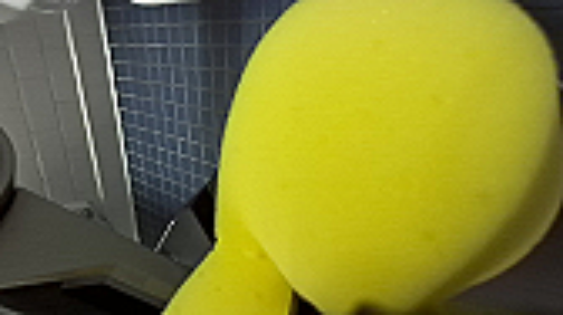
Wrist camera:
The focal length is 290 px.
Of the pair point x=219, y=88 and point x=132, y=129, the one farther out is point x=132, y=129.
